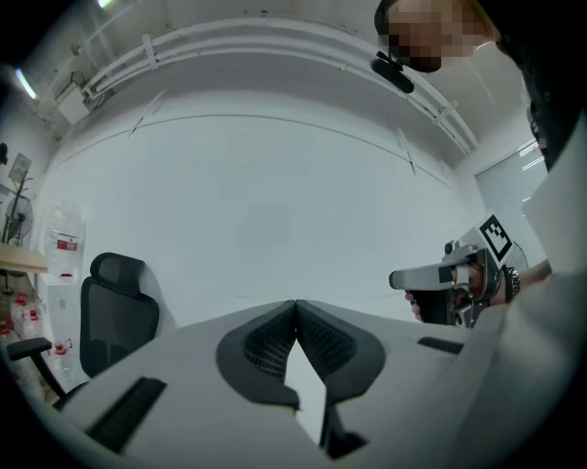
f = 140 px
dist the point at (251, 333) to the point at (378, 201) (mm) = 960
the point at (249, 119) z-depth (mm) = 770
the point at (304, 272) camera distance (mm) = 611
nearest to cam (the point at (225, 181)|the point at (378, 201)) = point at (225, 181)
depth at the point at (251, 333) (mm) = 61
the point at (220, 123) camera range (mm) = 724
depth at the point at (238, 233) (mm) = 595
